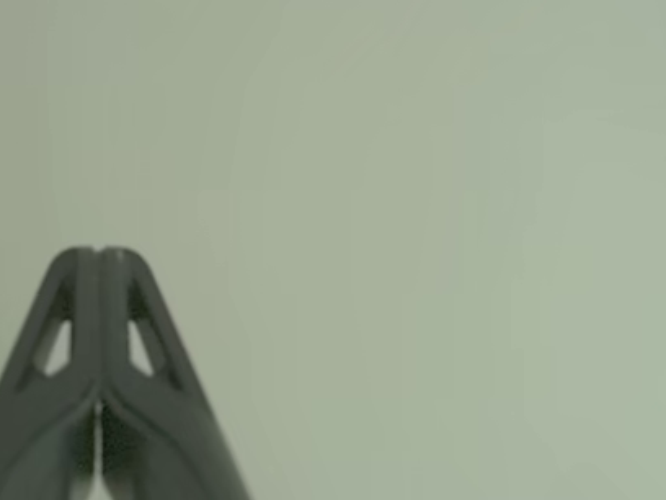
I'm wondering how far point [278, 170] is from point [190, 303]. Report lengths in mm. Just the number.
153
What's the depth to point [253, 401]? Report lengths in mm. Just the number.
811
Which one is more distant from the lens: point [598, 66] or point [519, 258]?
point [519, 258]
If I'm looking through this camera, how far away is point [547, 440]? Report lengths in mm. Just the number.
864
